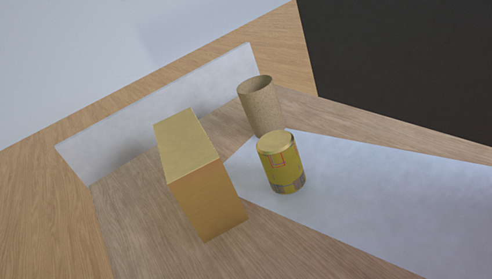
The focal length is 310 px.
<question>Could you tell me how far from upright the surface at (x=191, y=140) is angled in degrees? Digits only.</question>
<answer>90</answer>
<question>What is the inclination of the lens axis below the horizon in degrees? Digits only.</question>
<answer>31</answer>
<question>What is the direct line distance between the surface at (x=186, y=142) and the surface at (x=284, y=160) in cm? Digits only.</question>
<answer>18.7</answer>
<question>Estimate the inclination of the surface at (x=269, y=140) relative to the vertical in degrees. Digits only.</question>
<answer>90</answer>
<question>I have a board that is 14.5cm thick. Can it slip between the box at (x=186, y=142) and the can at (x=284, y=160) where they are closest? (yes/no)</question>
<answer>No.</answer>
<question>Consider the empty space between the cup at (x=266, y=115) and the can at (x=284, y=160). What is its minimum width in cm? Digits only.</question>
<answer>13.7</answer>
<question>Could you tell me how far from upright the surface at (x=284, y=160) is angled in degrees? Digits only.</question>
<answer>0</answer>
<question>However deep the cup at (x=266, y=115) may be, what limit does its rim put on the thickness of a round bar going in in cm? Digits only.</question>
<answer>9.0</answer>
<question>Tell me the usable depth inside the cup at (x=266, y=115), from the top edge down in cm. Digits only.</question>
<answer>13.6</answer>
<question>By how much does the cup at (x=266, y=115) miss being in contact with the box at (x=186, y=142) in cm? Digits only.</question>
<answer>11.6</answer>
